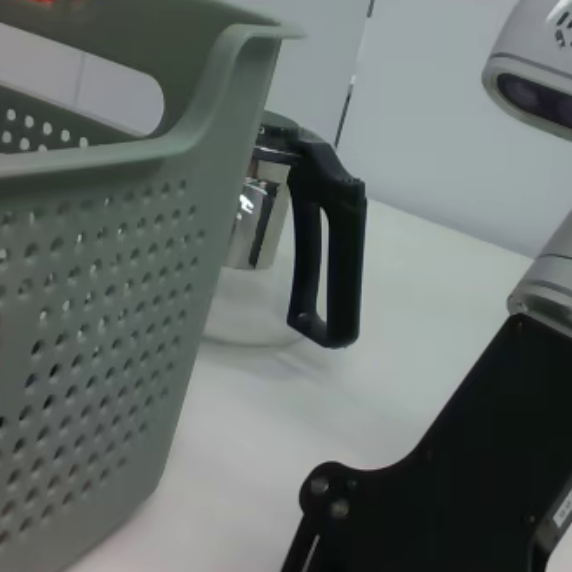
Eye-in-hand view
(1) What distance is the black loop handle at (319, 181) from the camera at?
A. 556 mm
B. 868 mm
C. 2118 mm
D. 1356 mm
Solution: A.
